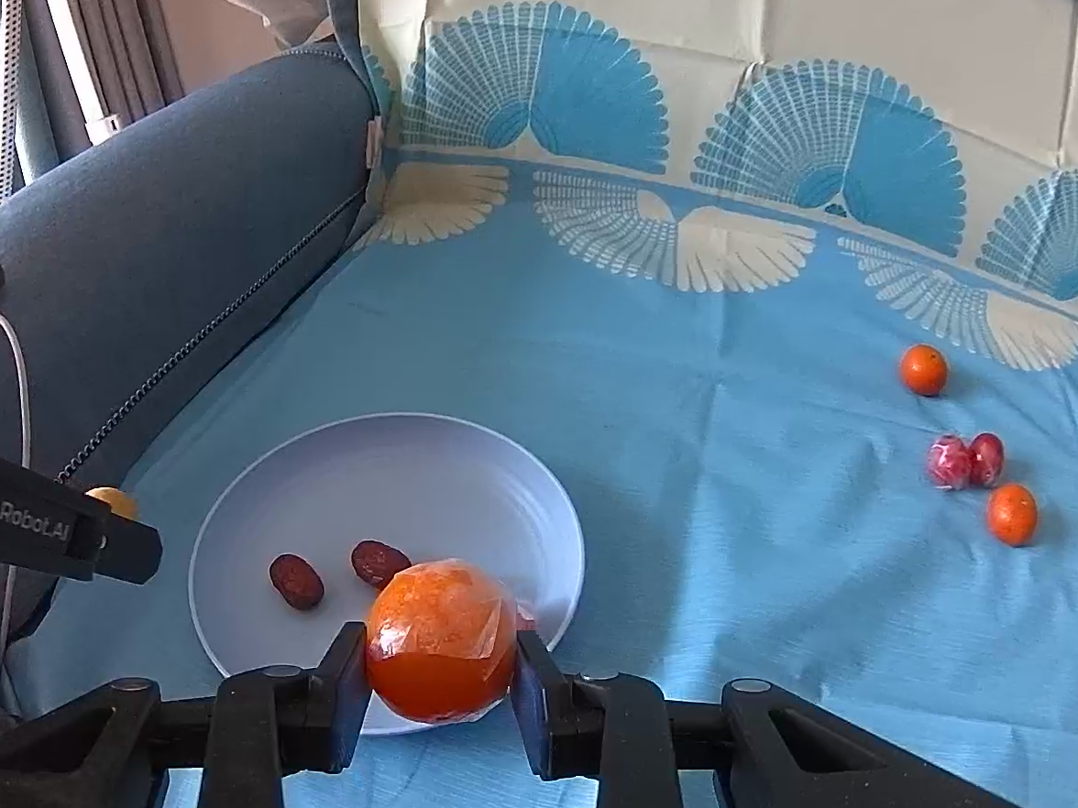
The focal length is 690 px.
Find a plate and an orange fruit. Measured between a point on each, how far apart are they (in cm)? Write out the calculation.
Plate: at (435, 485), depth ≈ 38.3 cm
Orange fruit: at (1010, 507), depth ≈ 31.0 cm
Difference across the image ≈ 34.7 cm
Depth difference = 38.3 − 31.0 = 7.3 cm
Straight-line distance = √(difference across the image² + depth difference²) = √(34.7² + 7.3²) = 35.5 cm
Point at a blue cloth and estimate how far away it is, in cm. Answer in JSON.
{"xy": [735, 449], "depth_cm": 39.7}
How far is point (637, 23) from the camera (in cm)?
49.8
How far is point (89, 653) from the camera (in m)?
0.319
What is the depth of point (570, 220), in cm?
59.1
